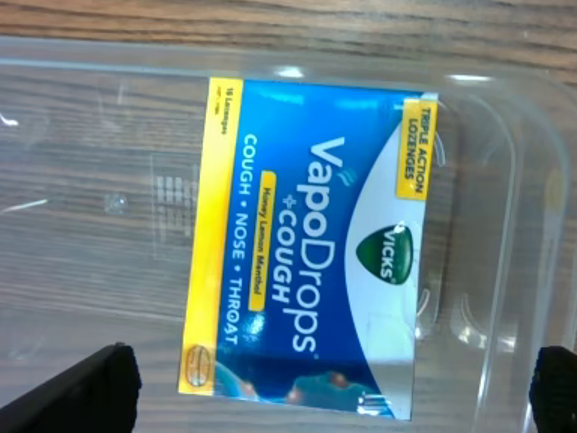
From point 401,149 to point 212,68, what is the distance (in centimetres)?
8.9

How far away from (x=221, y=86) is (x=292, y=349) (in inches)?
3.63

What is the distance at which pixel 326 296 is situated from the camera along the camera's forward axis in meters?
0.166

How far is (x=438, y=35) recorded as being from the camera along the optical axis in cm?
18.0

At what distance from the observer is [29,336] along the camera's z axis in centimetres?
25.5

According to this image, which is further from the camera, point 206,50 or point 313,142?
point 206,50

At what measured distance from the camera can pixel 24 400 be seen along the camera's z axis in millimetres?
74

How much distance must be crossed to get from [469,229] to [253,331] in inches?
3.87

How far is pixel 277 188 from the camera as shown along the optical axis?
0.166 metres

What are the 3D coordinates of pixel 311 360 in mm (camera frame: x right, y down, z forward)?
(8, 49, 168)

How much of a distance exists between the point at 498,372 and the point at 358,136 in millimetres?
132

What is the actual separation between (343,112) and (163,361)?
0.514ft

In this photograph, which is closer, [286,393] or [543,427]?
[543,427]

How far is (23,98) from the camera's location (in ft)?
0.719

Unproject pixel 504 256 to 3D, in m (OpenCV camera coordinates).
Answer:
(0.091, 0.017, 0.199)

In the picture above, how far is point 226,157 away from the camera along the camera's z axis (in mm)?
168

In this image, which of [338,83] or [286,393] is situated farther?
[338,83]

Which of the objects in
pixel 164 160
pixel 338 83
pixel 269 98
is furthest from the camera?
pixel 164 160

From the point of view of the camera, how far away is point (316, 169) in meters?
0.163

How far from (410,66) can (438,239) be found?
0.072 meters

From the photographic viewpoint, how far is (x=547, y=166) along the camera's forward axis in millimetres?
186

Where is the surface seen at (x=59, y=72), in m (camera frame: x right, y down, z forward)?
(-0.097, -0.061, 0.213)

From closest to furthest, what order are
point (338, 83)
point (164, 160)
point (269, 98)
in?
point (269, 98), point (338, 83), point (164, 160)
